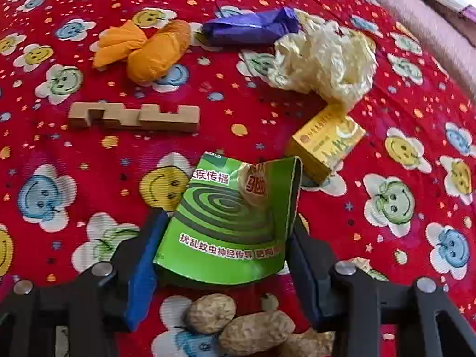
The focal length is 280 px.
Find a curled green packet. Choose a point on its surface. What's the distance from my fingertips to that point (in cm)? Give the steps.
Where the fingertips would meet: at (226, 216), depth ≈ 13.1 cm
Curled green packet: at (230, 225), depth ≈ 10.9 cm
Ahead = object depth - fingertip depth = 10.9 - 13.1 = -2.2 cm
Right of the fingertips ≈ 0.2 cm
Down from the fingertips ≈ -0.2 cm
Distance = sqrt(ahead^2 + right^2 + down^2) = sqrt((-2.2)^2 + 0.2^2 + (-0.2)^2) = 2.2 cm
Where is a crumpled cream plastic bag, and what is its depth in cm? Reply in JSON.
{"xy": [322, 61], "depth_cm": 15.4}
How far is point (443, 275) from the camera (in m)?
0.113
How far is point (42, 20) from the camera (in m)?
0.224
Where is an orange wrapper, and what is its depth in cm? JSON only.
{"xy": [145, 50], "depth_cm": 16.4}
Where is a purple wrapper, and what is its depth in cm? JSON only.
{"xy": [253, 26], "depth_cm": 19.7}
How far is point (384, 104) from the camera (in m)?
0.191
